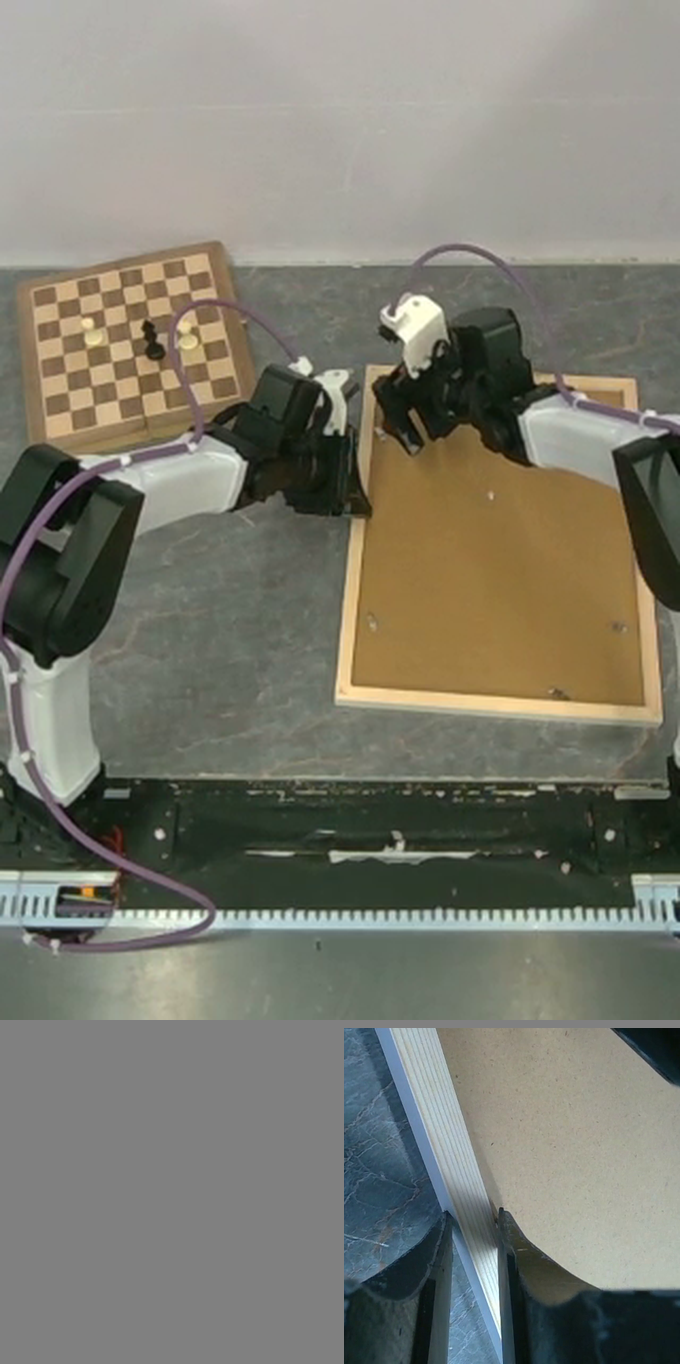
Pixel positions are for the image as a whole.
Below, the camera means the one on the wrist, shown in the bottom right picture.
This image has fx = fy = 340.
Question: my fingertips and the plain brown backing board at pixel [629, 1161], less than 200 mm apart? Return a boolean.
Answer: true

